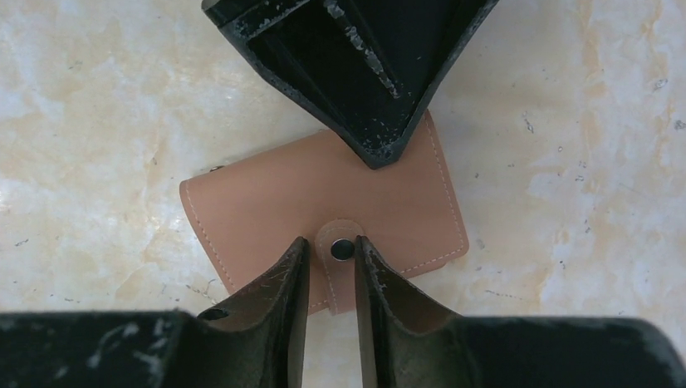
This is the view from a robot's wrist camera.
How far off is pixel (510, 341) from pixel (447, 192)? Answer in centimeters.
12.7 cm

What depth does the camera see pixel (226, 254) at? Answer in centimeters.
16.1 cm

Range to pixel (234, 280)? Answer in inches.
6.5 in

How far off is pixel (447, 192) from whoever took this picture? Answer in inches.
6.1 in

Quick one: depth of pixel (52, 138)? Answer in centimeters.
14.8 cm

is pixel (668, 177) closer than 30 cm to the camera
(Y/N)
Y

